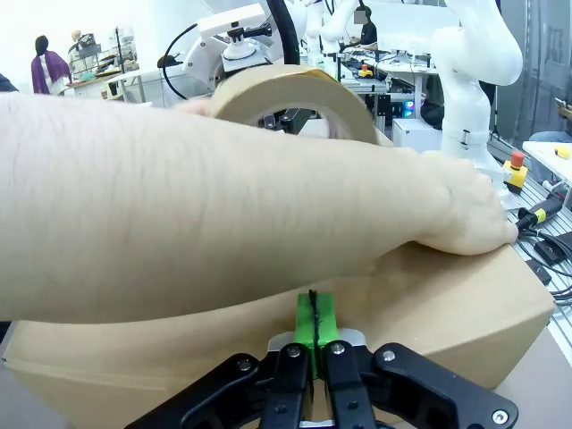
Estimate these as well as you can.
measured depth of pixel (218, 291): 0.1 meters
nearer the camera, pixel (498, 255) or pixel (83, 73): Pixel (498, 255)
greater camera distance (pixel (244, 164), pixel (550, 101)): Pixel (550, 101)
